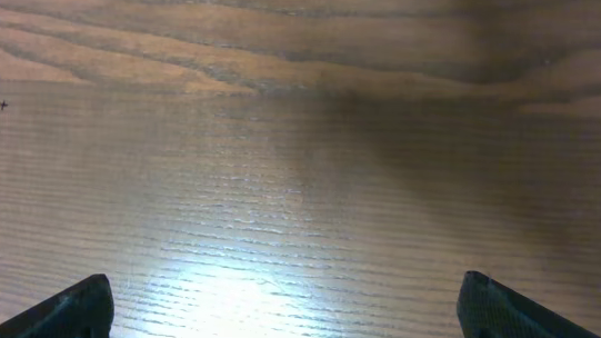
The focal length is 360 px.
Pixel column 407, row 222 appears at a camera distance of 19 cm.
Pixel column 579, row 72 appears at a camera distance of 19 cm.
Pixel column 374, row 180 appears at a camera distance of 20 cm.
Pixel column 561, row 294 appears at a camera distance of 19 cm.
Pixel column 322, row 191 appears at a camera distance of 20 cm.
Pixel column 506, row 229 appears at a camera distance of 19 cm.
